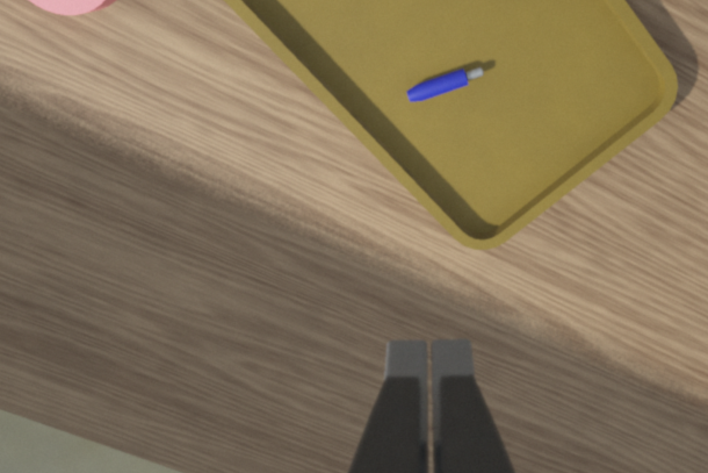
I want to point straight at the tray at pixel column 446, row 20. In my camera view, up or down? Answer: up
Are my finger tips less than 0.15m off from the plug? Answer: no
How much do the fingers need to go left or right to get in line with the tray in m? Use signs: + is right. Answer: +0.013
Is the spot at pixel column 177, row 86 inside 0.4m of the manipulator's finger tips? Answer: yes
